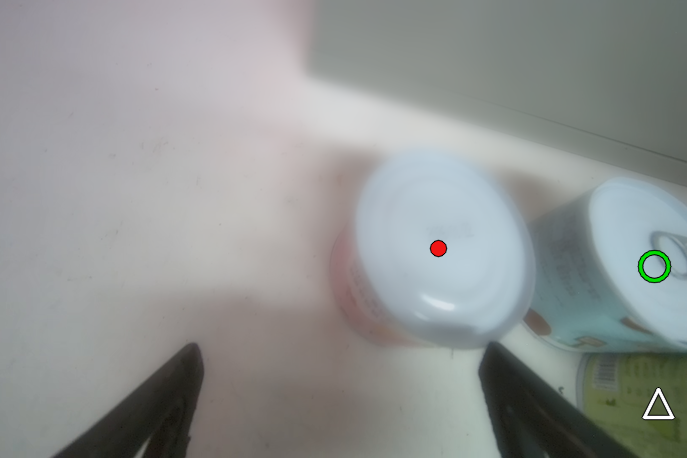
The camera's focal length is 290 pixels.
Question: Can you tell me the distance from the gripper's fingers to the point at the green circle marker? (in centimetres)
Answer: approximately 14.8 cm

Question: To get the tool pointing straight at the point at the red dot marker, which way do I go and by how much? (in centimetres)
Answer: 4.0 cm right / 2.0 cm up

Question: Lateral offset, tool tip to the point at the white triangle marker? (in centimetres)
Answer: 14.0 cm right

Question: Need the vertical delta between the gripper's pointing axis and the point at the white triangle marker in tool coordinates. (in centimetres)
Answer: 4.4 cm down

